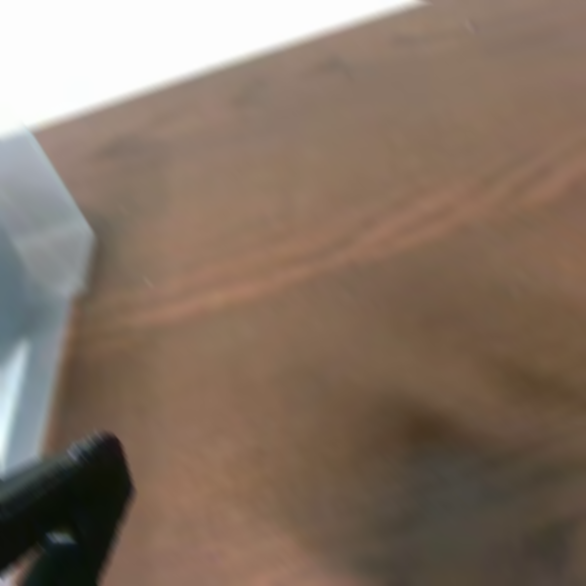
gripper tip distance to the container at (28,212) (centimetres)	35.1
